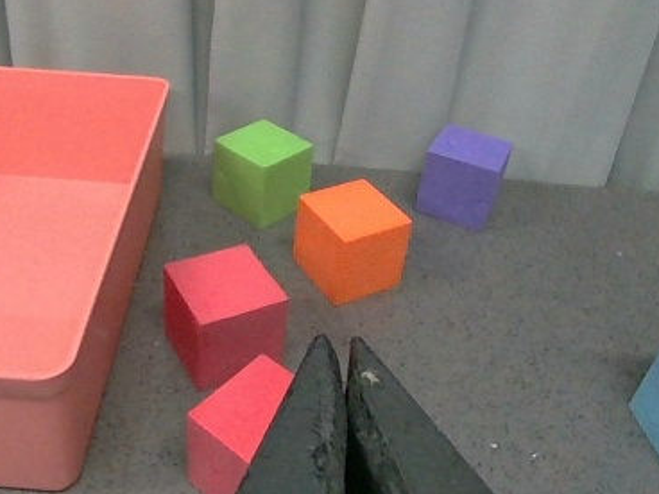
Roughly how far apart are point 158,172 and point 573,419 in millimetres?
348

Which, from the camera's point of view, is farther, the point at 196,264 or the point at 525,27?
the point at 525,27

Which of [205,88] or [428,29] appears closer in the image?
[428,29]

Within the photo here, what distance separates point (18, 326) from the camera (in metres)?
0.465

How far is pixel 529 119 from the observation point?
672 mm

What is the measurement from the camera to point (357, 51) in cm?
61.7

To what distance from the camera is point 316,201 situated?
526 mm

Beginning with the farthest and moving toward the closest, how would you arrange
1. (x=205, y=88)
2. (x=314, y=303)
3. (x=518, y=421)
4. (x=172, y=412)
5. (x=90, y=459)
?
(x=205, y=88) > (x=314, y=303) > (x=518, y=421) > (x=172, y=412) > (x=90, y=459)

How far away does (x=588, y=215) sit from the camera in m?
0.682

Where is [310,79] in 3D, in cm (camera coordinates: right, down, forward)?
(-1.8, -15.4, 65.6)

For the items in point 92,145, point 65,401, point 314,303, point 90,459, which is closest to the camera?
point 65,401

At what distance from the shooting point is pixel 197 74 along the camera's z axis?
2.108 feet

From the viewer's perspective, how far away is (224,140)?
23.06 inches

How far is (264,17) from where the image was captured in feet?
1.935

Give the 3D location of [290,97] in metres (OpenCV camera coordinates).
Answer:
(-0.036, -0.137, 0.654)

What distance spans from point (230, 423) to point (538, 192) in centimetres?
45.4

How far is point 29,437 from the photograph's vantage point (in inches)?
13.17

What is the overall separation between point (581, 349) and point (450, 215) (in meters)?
0.167

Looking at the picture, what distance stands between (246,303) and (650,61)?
45.7cm

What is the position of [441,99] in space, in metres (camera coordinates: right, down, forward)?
(0.099, -0.133, 0.650)

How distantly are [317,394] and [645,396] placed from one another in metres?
0.435

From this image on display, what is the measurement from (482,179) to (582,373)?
17.7cm

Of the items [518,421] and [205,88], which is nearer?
[518,421]
